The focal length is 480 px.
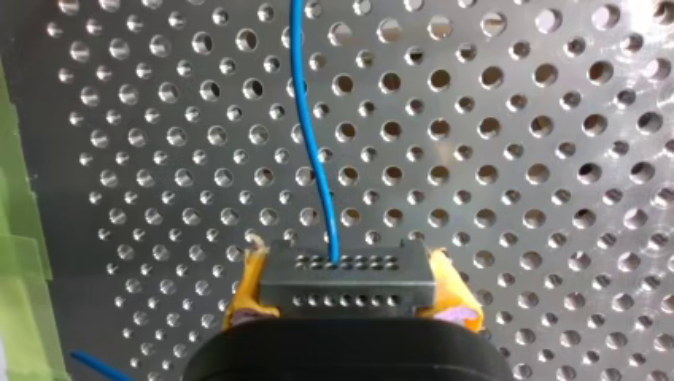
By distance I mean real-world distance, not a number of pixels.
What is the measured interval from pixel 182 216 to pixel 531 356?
0.602ft

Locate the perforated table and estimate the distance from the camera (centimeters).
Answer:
(515,159), 20.1 centimeters

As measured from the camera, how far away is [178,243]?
244mm

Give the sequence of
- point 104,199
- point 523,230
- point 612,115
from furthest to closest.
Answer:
1. point 104,199
2. point 523,230
3. point 612,115

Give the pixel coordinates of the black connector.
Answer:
(345,281)

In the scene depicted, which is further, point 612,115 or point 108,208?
point 108,208

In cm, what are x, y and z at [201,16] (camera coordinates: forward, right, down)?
(20.3, -5.8, -7.9)

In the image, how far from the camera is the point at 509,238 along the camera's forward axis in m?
0.216

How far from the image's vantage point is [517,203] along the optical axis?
0.207 meters

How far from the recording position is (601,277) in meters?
0.215

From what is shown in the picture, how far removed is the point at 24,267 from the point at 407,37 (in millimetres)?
238

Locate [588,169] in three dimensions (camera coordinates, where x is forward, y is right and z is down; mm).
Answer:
(204, 106, -15)

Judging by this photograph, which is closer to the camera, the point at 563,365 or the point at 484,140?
the point at 484,140

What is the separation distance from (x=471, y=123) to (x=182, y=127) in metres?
0.129

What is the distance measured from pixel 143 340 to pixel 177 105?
13.6cm

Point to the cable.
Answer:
(312,154)

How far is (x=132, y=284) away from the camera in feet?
0.849

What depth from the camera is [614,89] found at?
0.186 m

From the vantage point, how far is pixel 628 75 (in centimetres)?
18.4

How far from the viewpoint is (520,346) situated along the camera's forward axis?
0.756 feet
